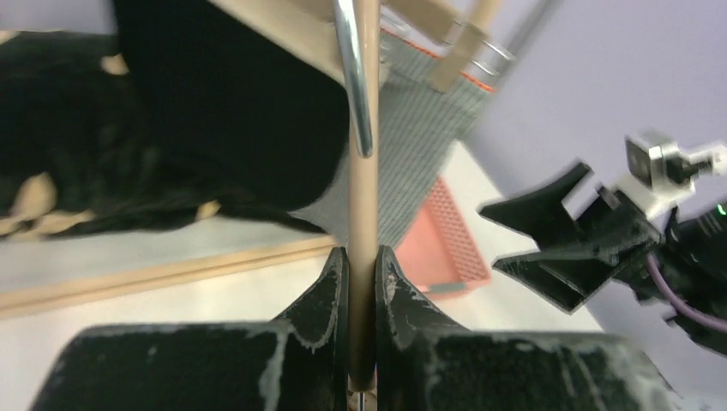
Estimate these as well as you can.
| the point at 127,57 depth from viewpoint | 352 mm |
| distance camera to the point at 617,318 | 842 mm |
| closest to lens, the point at 451,350 or the point at 405,161 | the point at 451,350 |
| lens-to-point at 622,73 distance | 771 mm |
| front-most of the point at 189,209, the point at 69,166 | the point at 69,166 |
